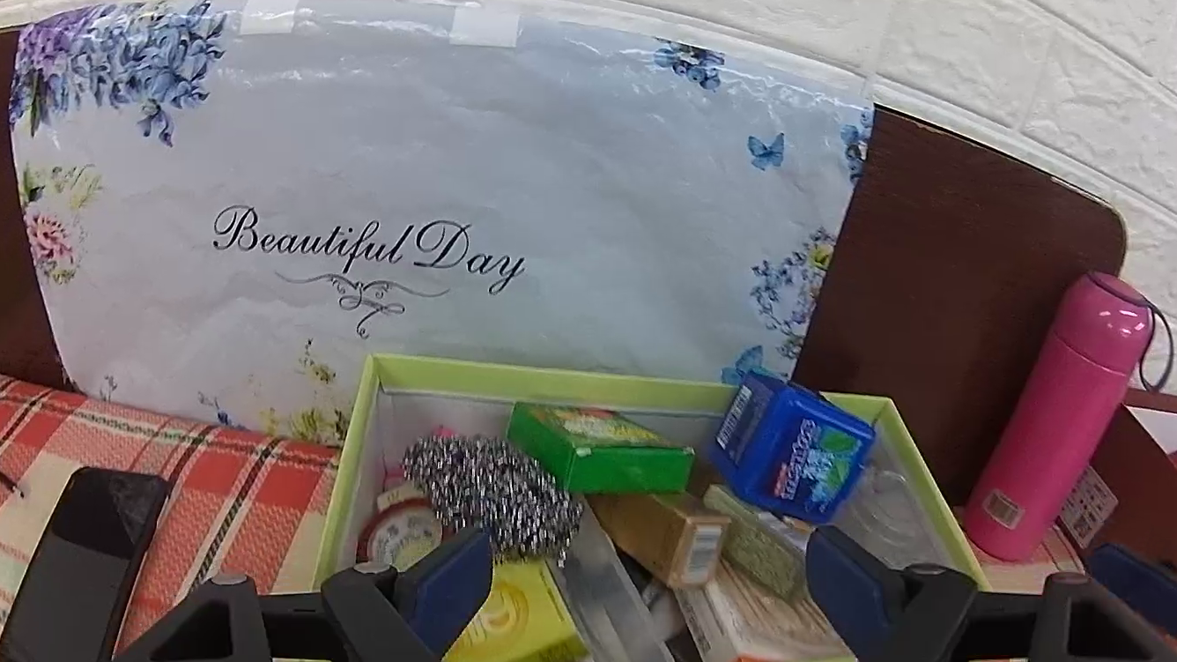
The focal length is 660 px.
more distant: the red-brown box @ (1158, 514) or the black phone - the red-brown box
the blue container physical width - 2.8 in
